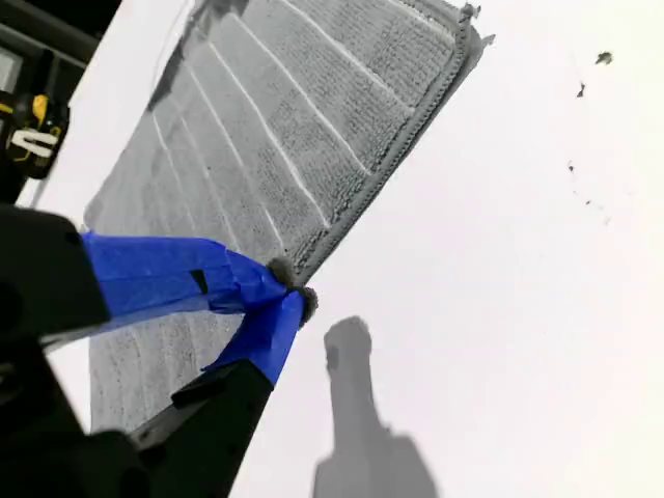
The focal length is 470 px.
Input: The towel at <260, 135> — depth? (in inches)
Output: I'd estimate 9in.
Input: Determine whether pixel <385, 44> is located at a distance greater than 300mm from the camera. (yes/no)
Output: no
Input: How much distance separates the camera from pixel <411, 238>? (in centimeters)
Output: Approximately 14cm.
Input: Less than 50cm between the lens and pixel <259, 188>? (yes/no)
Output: yes
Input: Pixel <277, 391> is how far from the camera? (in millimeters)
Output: Its depth is about 169mm.
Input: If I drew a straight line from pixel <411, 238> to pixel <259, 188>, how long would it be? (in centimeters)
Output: The distance is about 9cm.
